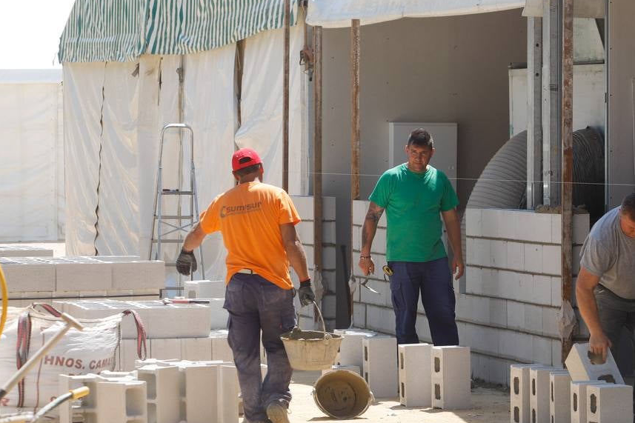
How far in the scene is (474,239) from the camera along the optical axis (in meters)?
18.2

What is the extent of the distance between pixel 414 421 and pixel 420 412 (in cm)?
69

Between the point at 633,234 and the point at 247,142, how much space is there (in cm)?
1124

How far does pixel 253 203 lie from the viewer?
44.7ft

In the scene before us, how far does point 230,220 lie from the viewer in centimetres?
1370

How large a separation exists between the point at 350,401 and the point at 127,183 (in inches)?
657

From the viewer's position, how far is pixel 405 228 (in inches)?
668

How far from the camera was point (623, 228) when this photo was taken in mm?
13297

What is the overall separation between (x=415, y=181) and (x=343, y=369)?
5.85 feet

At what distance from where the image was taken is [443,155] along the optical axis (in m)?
23.5

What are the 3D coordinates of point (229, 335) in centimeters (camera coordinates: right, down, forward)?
(-54, 76, 1369)

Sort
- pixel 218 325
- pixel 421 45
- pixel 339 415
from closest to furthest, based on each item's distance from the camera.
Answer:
pixel 339 415 < pixel 218 325 < pixel 421 45

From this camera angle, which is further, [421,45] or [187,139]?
[187,139]

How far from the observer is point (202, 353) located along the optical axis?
16.2m

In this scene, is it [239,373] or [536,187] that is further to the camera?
[536,187]

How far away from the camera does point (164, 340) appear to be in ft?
52.7

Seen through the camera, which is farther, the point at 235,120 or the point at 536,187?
the point at 235,120

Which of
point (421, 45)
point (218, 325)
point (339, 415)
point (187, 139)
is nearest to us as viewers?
point (339, 415)

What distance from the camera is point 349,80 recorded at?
74.7 ft

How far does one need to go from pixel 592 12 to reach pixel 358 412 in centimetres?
419

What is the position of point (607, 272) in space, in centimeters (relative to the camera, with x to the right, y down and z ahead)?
(177, 38, 1361)

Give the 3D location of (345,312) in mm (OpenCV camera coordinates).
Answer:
(280, 1009, 22134)

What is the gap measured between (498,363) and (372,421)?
2909 mm
